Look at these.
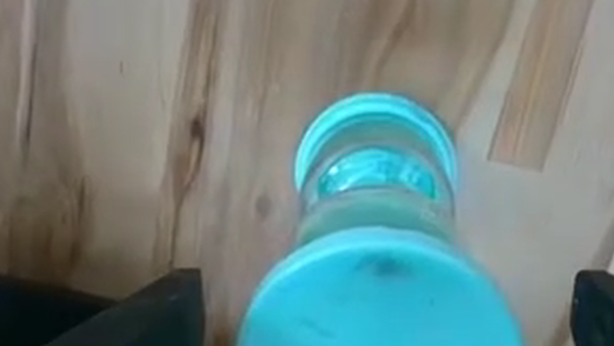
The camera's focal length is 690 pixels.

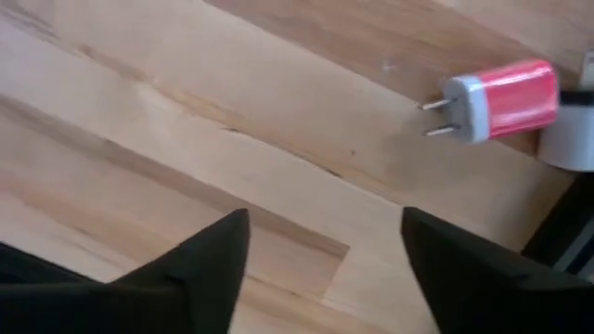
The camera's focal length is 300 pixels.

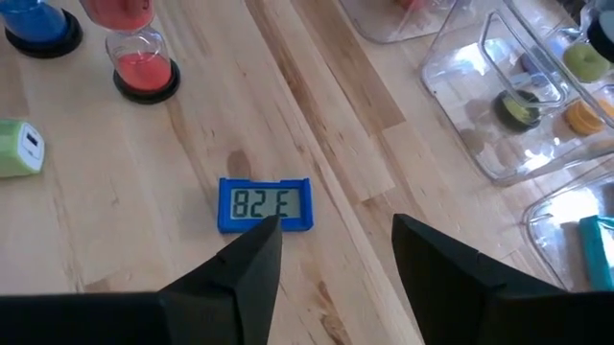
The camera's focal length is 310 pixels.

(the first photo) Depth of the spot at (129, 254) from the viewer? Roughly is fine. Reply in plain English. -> Depth: 8 inches.
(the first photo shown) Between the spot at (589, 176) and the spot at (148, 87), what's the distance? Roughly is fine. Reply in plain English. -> Just about 5 inches.
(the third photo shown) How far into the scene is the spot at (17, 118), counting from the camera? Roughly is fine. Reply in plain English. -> About 8 inches.
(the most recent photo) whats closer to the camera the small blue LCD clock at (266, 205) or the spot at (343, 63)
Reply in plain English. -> Should be the small blue LCD clock at (266, 205).
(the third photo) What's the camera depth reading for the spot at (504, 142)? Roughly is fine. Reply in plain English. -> 12 inches or so.
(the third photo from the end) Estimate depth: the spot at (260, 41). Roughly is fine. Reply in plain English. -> About 7 inches from the camera.
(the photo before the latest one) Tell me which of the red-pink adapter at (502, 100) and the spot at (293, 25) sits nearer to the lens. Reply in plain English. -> The red-pink adapter at (502, 100) is closer to the camera.
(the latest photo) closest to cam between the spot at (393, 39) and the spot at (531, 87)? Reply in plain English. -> Closer: the spot at (531, 87)
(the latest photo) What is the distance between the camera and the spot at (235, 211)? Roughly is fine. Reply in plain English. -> I'd say 8 inches.
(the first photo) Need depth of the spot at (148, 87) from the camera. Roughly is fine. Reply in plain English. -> Depth: 8 inches.
